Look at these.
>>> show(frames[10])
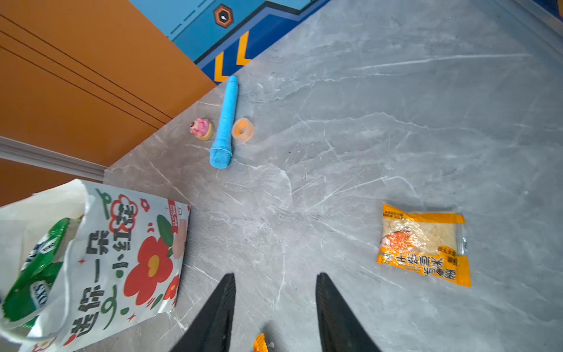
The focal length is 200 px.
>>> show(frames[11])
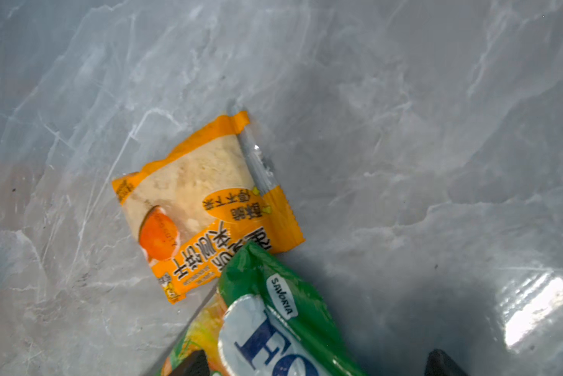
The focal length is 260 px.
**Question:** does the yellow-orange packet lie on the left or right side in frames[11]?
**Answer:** left

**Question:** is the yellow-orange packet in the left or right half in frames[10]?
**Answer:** right

